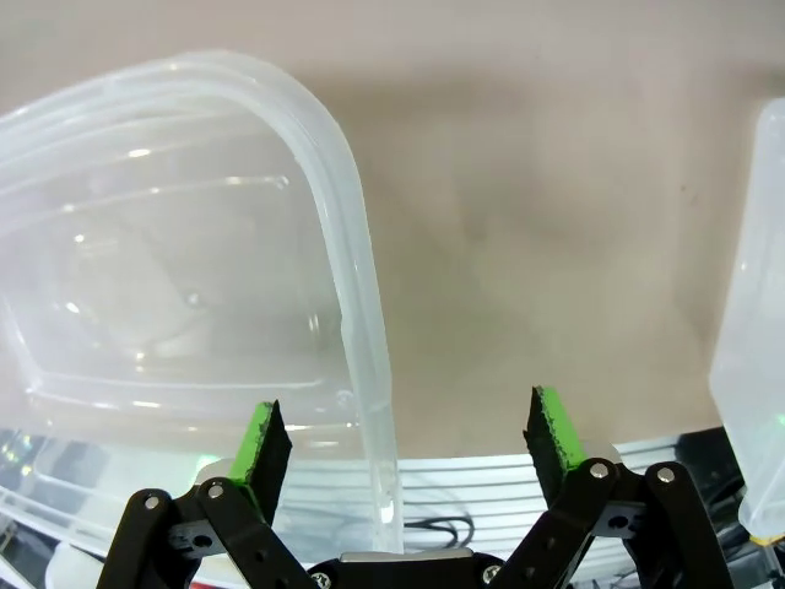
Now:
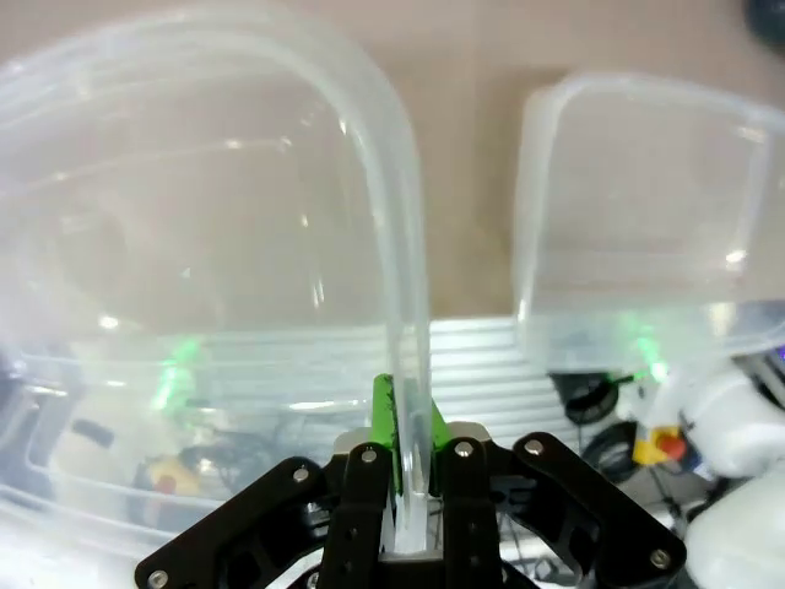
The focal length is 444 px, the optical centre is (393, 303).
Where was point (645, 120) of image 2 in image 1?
out of view
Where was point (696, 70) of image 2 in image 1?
out of view
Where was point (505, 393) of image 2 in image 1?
hidden
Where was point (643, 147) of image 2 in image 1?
out of view
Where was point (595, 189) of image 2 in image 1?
out of view
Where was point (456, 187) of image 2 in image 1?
[662, 243]
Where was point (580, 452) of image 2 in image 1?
hidden
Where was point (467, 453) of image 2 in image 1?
on the gripper
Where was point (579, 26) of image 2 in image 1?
out of view
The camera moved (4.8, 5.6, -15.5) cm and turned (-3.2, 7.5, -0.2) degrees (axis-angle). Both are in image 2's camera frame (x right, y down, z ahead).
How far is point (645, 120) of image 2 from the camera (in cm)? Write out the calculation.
Same point in image 1: out of view, so can't triangulate
Depth by eye: about 31.0 cm
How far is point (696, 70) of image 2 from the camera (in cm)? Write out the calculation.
Same point in image 1: out of view, so can't triangulate
Depth by eye: about 28.3 cm
